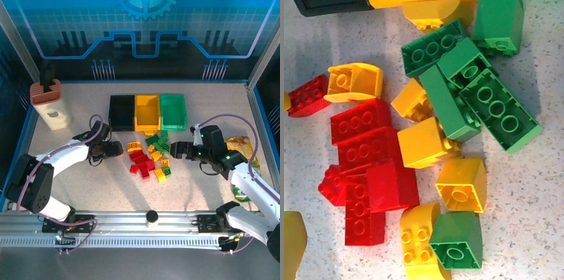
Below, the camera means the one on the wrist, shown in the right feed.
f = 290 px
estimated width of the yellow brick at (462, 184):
4.1 centimetres
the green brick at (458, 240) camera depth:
20.8 centimetres
